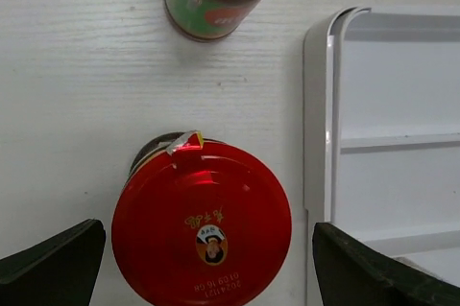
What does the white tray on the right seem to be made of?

Plastic

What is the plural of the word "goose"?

Geese

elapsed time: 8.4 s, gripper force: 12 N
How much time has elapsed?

8.4 s

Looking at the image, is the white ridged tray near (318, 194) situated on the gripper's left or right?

Right.

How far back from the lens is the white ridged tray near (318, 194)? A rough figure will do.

253 millimeters.

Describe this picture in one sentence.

A jar with a shiny red lid stands on a pale wood-grain surface between two dark gripper fingers, with part of a green and red container at the top and a white divided tray on the right.

